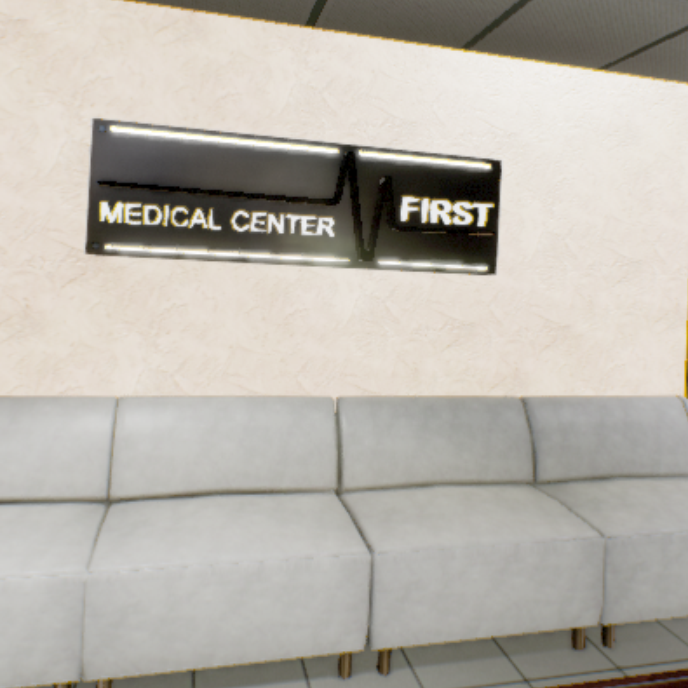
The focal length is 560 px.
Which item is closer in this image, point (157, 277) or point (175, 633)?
point (175, 633)

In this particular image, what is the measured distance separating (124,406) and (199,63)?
6.46 ft

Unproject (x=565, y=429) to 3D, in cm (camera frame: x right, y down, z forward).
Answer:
(138, 50, 366)

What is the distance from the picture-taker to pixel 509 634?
319 cm

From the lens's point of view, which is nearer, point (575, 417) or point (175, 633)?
point (175, 633)

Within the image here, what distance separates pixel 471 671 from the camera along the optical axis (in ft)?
9.50

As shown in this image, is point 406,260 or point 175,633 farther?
point 406,260

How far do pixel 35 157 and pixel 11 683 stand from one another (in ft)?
7.89

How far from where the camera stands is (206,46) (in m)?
2.98

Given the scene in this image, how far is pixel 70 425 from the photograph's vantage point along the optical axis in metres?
2.91

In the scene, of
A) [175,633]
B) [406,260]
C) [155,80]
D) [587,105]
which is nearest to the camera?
[175,633]

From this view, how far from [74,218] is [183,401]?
1.18 meters

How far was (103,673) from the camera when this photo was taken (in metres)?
2.44

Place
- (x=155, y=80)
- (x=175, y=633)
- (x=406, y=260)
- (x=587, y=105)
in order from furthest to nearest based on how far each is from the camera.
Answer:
(x=587, y=105)
(x=406, y=260)
(x=155, y=80)
(x=175, y=633)

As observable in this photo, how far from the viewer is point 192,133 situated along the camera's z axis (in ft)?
9.81

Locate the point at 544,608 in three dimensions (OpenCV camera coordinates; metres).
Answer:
(0.96, 1.24, 2.95)

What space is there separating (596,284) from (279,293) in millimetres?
2187

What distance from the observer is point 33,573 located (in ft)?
7.63

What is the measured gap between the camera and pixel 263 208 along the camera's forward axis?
3154 mm

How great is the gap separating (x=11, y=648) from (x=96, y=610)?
0.33 metres

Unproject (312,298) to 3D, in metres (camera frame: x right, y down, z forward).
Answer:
(-0.19, -0.29, 3.36)

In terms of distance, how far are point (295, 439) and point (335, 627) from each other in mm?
916

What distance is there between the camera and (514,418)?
3.59m
